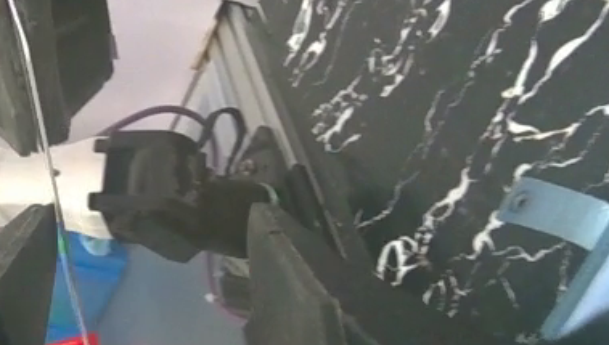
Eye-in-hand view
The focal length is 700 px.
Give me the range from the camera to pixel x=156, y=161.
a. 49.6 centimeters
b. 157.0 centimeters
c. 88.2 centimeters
a
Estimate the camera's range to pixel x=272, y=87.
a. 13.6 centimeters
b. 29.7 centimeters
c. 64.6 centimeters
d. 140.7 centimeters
c
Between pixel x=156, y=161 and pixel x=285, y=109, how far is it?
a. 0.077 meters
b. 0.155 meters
b
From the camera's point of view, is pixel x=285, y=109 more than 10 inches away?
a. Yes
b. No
a
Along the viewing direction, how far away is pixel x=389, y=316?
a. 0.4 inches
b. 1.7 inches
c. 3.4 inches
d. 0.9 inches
c
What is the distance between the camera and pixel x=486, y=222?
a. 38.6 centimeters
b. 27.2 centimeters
a
